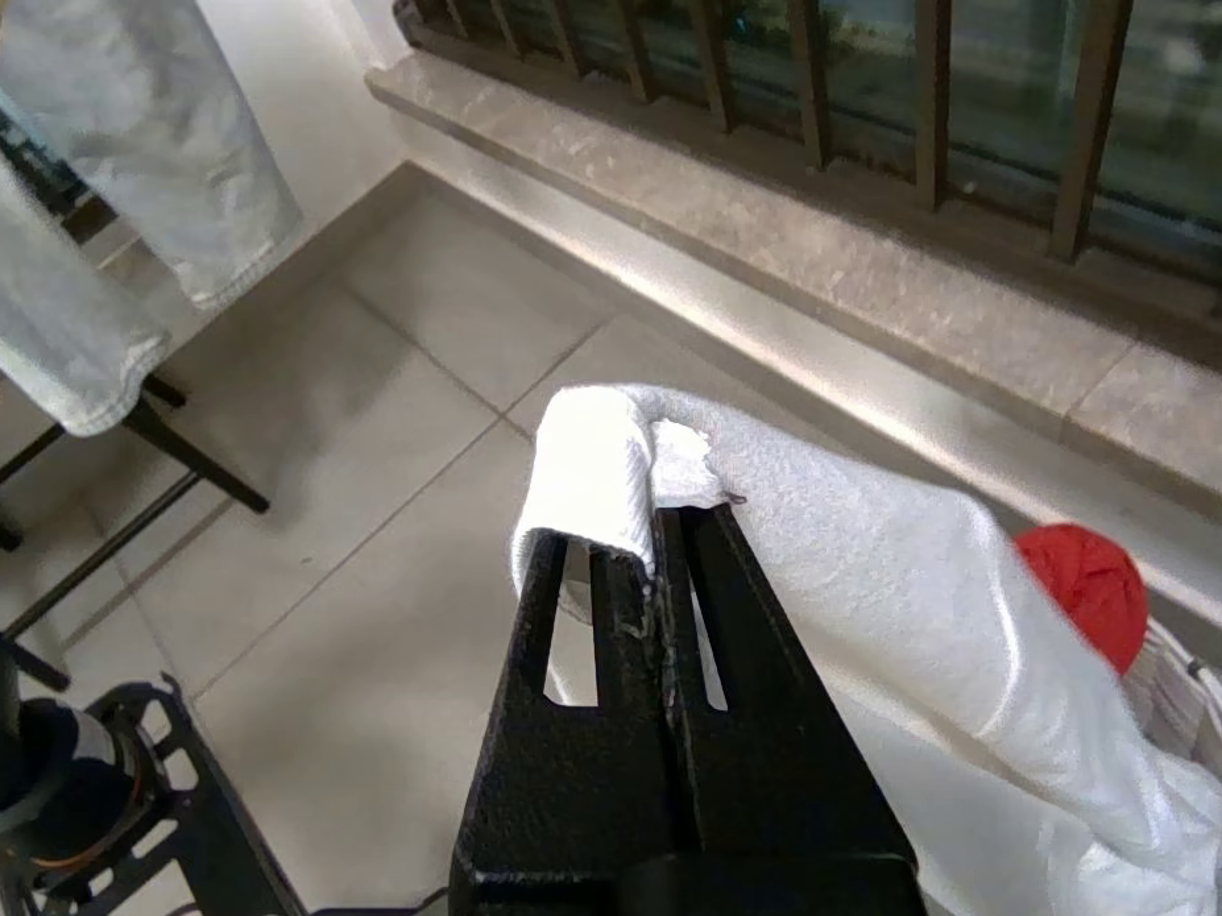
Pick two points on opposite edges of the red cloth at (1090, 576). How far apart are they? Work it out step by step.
Real size: about 8.6 cm
Edges: (1049, 525), (1142, 641)
Size in the image = sqrt((1142 - 1049)^2 + (641 - 525)^2) = 149 px
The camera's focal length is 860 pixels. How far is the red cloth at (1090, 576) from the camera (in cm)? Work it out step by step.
Distance from the camera = focal length * real size / size in the image = 860 * 8.6 / 149 = 49.6 cm
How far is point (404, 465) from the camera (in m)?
1.295
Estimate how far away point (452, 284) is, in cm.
146.6
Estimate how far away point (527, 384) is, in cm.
129.1
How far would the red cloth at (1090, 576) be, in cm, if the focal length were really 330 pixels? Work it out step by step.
Distance from the camera = focal length * real size / size in the image = 330 * 8.6 / 149 = 19.0 cm
